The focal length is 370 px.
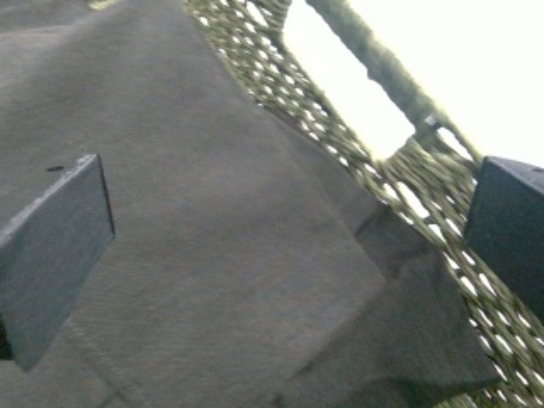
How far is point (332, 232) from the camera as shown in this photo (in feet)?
0.538

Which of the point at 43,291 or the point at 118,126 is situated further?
the point at 118,126

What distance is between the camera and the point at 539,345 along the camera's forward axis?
0.143 m

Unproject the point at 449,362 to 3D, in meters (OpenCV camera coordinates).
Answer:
(0.078, 0.070, 0.163)

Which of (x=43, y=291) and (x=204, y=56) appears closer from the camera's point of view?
(x=43, y=291)

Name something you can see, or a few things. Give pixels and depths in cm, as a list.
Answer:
- cloth (228,247): 15.9 cm

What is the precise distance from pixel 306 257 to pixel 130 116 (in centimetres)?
10.0

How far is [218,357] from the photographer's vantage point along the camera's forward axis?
14.3 centimetres

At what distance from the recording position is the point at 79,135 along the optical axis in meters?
0.156

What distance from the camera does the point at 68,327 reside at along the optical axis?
0.450ft

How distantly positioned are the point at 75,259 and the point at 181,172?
93mm

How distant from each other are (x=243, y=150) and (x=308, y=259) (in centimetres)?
5.6

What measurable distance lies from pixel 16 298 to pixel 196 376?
9.7cm

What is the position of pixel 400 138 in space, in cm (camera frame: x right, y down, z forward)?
(5.3, -2.7, 15.4)

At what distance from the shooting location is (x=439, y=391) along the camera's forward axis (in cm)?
16.3

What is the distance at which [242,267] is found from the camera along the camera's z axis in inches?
6.20

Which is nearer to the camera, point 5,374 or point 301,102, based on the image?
point 5,374

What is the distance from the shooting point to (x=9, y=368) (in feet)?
0.421
